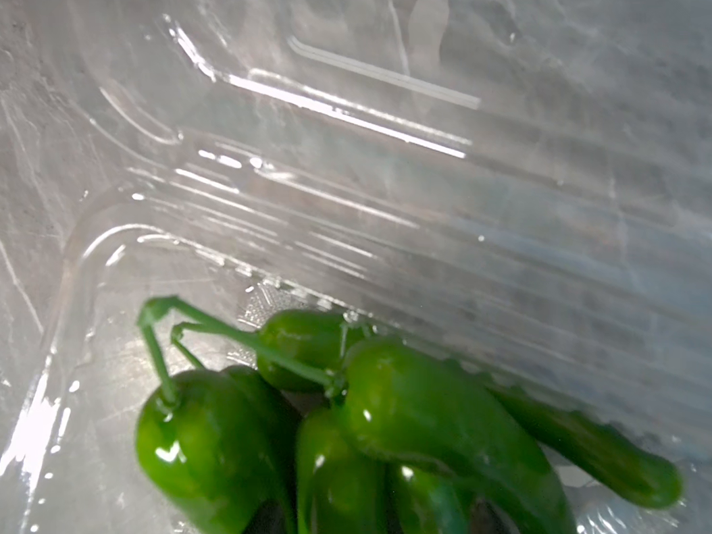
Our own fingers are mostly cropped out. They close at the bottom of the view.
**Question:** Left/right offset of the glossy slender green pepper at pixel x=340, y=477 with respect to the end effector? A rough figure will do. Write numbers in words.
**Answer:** left eight millimetres

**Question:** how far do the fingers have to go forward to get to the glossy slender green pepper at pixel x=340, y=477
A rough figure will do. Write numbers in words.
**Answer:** eight millimetres

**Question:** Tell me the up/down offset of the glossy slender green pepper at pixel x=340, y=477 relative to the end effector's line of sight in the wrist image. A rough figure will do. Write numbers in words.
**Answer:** up four millimetres

